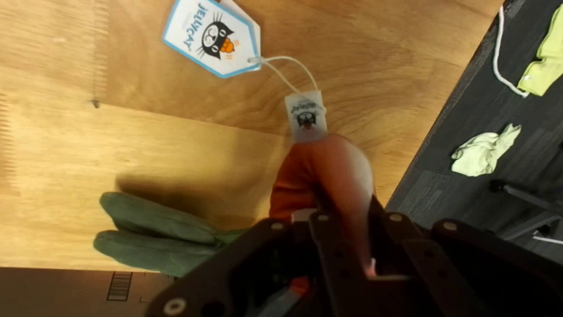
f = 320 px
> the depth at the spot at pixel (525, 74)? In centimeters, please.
170.6 cm
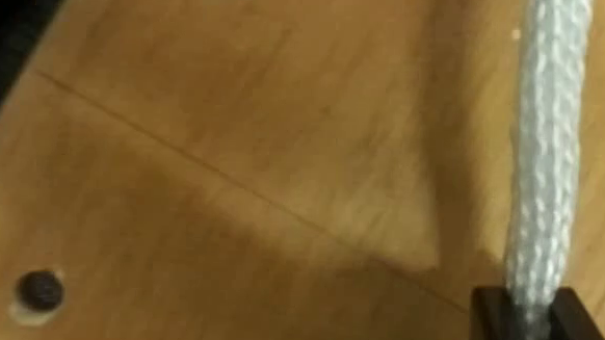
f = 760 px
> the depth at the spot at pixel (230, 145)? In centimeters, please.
17.2 cm
